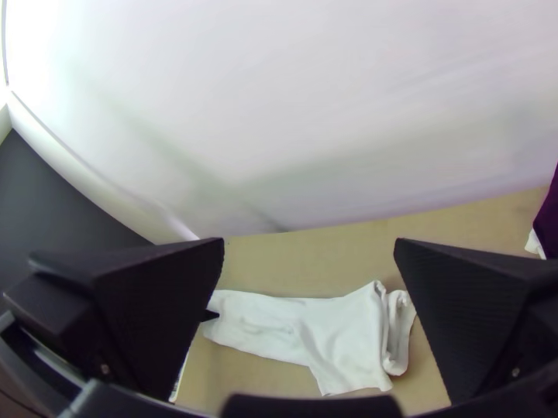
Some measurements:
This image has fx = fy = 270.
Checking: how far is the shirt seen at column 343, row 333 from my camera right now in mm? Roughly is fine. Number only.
469
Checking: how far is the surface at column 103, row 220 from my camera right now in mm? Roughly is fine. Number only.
1425
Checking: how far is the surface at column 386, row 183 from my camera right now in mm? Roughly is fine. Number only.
588
